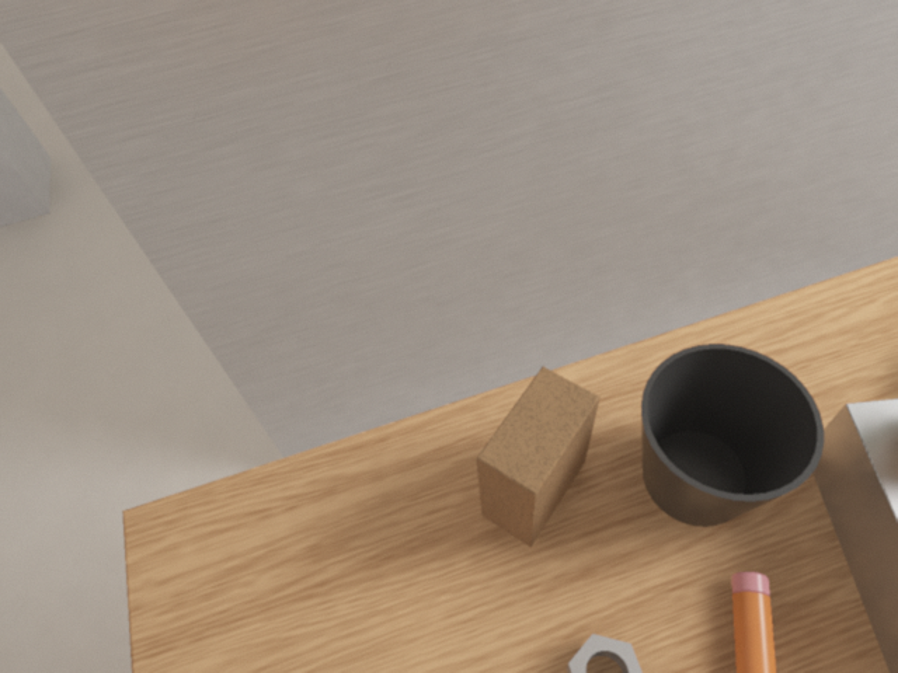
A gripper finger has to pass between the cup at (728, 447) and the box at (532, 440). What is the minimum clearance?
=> 0.02 m
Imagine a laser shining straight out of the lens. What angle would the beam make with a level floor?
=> 56°
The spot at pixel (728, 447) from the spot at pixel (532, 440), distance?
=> 0.15 m
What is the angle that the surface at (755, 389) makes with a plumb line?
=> 10°
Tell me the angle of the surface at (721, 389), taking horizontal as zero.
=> 80°
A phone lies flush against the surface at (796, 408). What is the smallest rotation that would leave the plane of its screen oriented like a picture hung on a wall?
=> 10°
